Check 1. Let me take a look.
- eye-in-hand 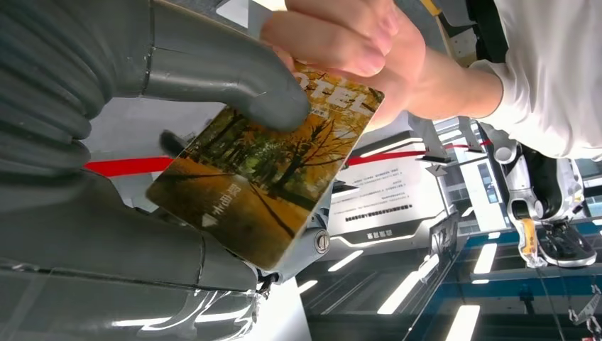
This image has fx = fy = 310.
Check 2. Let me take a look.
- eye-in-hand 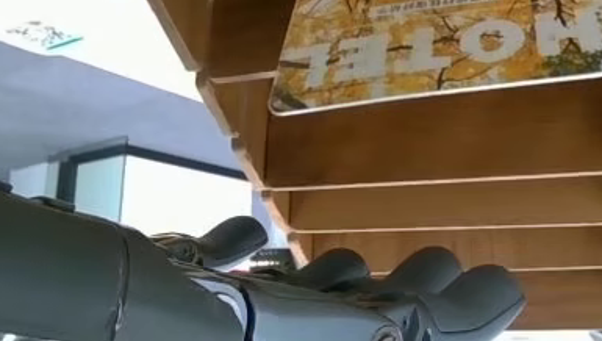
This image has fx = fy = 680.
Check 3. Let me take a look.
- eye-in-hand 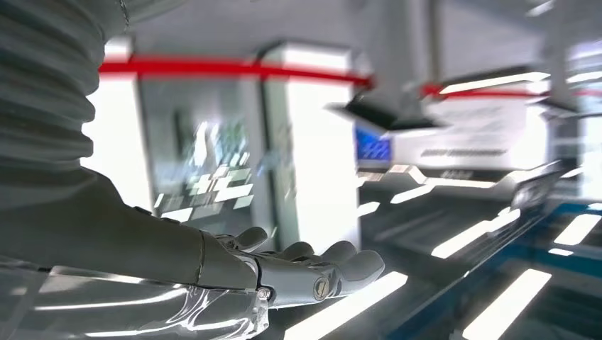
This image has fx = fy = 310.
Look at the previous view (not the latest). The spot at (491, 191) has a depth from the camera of 0.20 metres.
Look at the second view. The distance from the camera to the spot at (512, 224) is 0.20 metres.
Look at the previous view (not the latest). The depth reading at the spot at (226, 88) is 0.17 metres.
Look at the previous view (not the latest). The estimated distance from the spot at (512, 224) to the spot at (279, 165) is 0.07 metres.
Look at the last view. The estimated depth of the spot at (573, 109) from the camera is 2.39 metres.
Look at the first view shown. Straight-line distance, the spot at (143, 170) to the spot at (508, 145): 1.59 metres.
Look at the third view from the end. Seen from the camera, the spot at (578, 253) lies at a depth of 1.52 metres.
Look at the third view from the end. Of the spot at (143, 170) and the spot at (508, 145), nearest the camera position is the spot at (143, 170).
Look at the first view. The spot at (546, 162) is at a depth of 1.47 metres.
